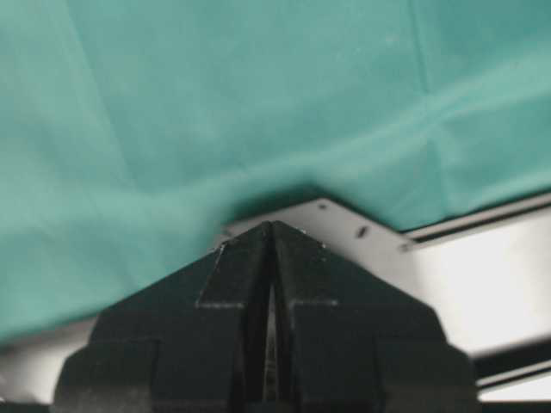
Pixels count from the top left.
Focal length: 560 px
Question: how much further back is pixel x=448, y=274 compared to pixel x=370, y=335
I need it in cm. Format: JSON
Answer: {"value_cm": 37.9}

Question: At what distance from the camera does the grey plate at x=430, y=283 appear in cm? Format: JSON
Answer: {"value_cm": 46.2}

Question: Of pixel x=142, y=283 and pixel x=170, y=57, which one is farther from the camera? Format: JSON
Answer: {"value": "pixel x=142, y=283"}

